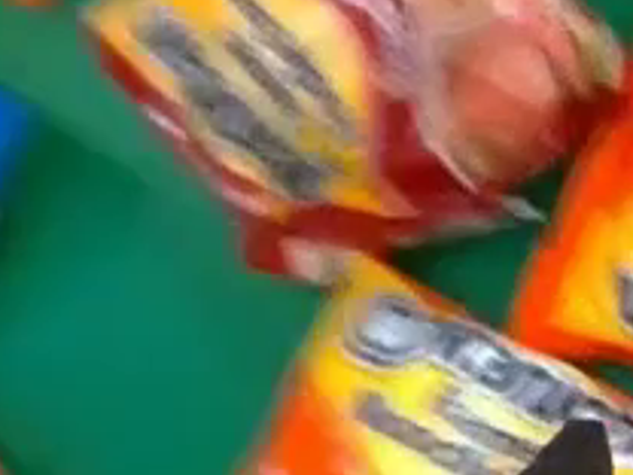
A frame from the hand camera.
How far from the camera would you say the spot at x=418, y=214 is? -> Somewhere near 25.2cm.
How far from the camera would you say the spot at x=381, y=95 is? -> Somewhere near 25.1cm.
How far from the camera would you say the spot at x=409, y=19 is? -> Somewhere near 25.3cm.
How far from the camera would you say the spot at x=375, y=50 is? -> Somewhere near 25.6cm.
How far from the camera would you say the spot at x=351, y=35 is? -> Somewhere near 26.2cm.
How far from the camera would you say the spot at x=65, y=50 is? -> Somewhere near 35.0cm.
